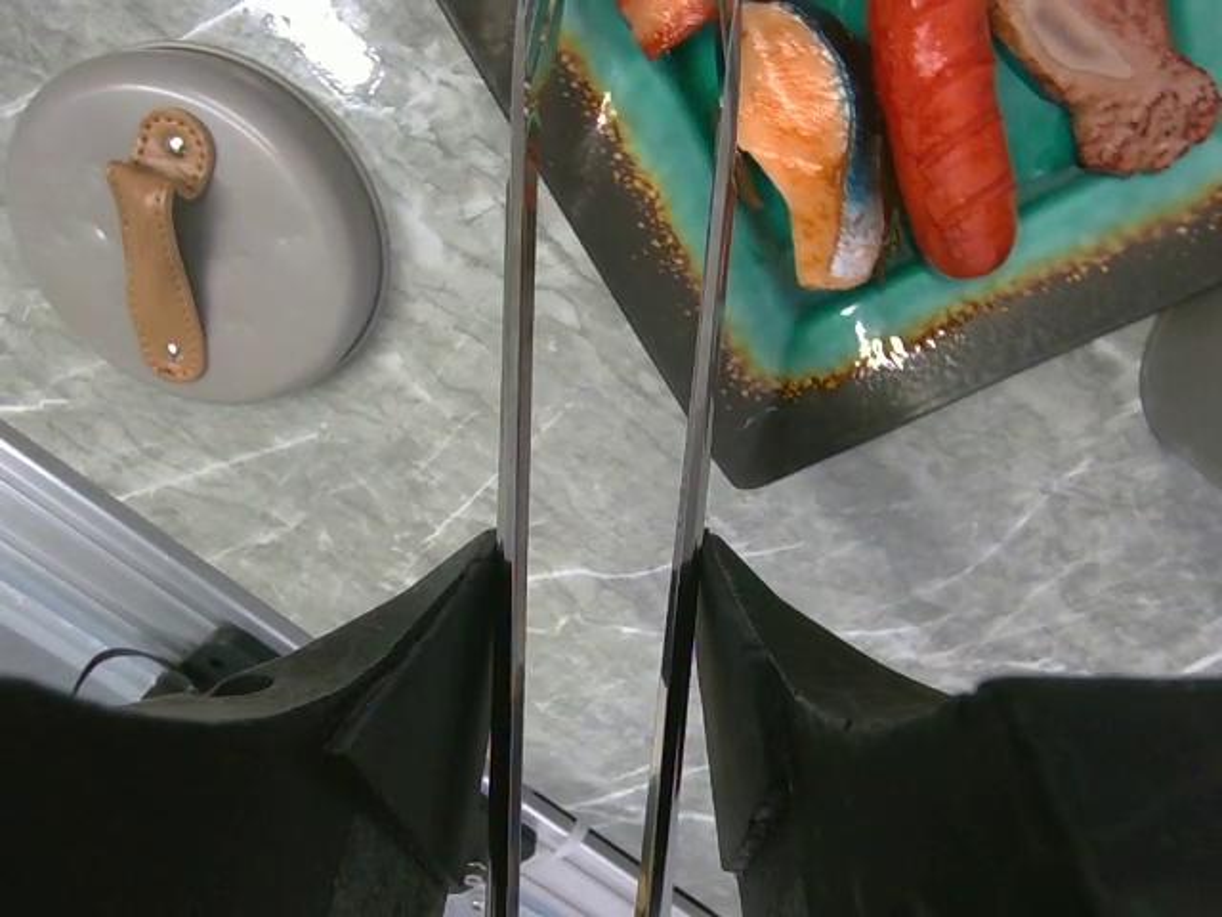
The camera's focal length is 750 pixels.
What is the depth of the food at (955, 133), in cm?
17.7
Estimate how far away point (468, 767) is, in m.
0.111
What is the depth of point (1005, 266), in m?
0.227
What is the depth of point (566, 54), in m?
0.201
